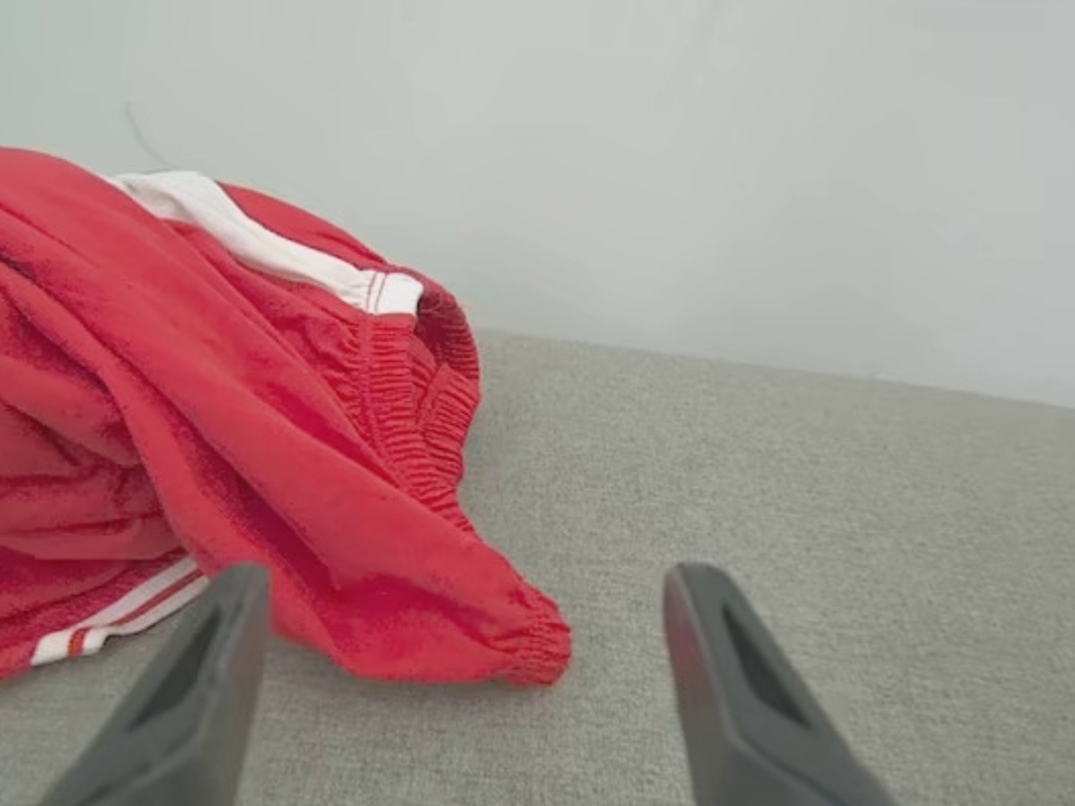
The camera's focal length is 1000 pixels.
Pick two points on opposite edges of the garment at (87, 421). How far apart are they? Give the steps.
Real size ≈ 12.0 cm
Opposite edges: (86, 171), (89, 651)
Size in the image = √((89 − 86)² + (651 − 171)²) = 480 px
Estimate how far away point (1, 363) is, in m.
0.203
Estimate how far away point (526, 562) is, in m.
0.285
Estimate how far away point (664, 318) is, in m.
0.588
